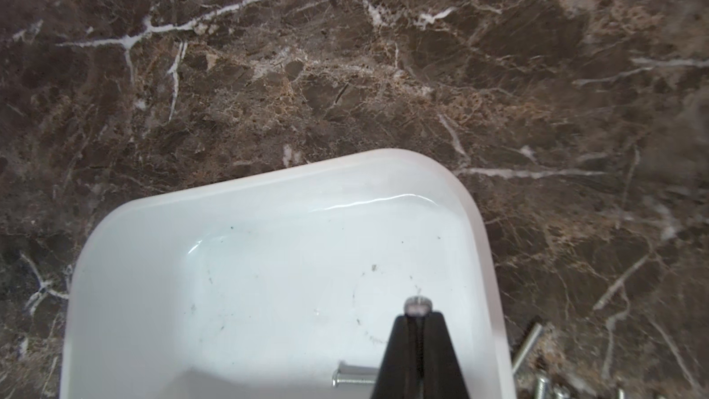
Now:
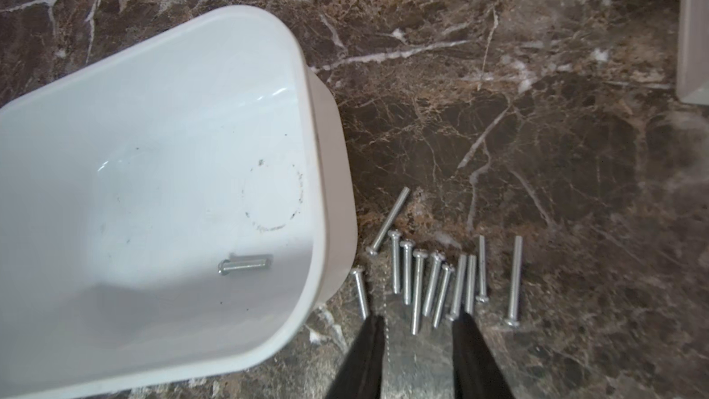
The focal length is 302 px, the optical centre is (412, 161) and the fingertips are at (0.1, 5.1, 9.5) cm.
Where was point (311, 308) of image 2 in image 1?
out of view
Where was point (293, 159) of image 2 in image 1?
[411, 271]
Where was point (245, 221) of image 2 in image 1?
[357, 329]
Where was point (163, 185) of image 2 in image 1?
[263, 273]
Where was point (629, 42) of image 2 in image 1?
out of view
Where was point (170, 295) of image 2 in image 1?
[271, 395]
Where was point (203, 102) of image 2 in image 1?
[316, 199]
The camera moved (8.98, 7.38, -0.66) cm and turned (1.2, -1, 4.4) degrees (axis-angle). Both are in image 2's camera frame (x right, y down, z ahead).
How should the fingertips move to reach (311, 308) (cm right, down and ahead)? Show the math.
In image 1: out of view, so can't triangulate
Estimated depth ≈ 12.2 cm
Right of the camera ≈ -4.1 cm
Down from the camera ≈ 5.5 cm
From the fingertips = (right, down, depth) - fingertips = (-4.1, 5.5, 12.2) - (0.1, 5.1, 9.5) = (-4.2, 0.4, 2.7) cm
Between the fingers? no
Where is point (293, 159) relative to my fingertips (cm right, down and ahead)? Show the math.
In image 1: (411, 271)
Lens distortion: small
Corrected for the turn = (411, 271) rotated by (-1.2, 1, -4.4) degrees = (425, 278)
Shift in x = 425 - 293 = 132 px
Pixels from centre = 425 - 412 = 13 px
Depth = (focal length × move right - pixels from centre × move ahead) / shift = (302 × 8.98 - 13 × (-0.66)) / 132 = (2711.96 - (-8.58)) / 132 = 2720.54 / 132 = 20.6 cm
Right of the camera = (x - centre x) × depth / focal length = (293 - 412) × 20.6 / 302 = -8.1 cm
Down from the camera = (y - centre y) × depth / focal length = (159 - 161) × 20.6 / 302 = -0.1 cm
From the fingertips = (right, down, depth) - fingertips = (-8.1, -0.1, 20.6) - (0.1, 5.1, 9.5) = (-8.2, -5.2, 11.1) cm
Between the fingers? no
